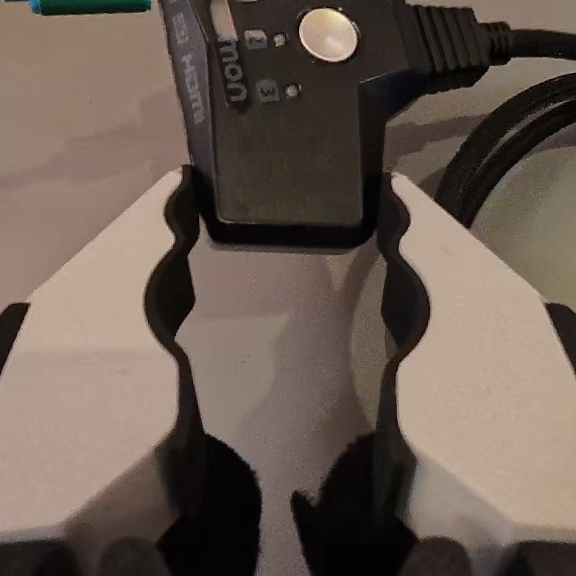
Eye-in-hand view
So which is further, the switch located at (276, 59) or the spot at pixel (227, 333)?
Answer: spot at pixel (227, 333)
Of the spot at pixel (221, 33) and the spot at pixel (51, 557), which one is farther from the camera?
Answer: spot at pixel (221, 33)
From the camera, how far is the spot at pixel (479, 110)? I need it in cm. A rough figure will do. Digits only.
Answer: 21
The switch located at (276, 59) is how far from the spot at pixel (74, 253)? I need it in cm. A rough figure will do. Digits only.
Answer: 13
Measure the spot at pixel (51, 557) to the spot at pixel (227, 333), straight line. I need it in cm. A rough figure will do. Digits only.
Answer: 15
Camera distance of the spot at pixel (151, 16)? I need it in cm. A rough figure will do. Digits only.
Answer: 24
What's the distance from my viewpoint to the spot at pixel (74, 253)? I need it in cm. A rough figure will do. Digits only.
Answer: 23
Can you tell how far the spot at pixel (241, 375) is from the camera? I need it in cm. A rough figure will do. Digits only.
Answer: 21
